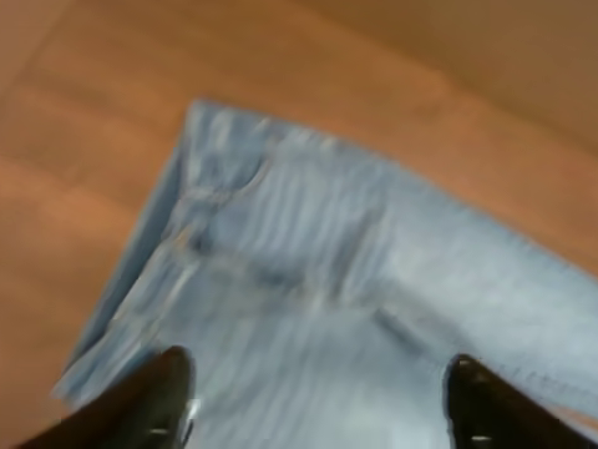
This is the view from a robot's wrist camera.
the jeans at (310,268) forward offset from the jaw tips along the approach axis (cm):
36
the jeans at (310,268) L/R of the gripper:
left
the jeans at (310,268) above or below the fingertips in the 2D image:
above
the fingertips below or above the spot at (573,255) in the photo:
below
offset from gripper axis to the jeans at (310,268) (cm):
left: 1; down: 20
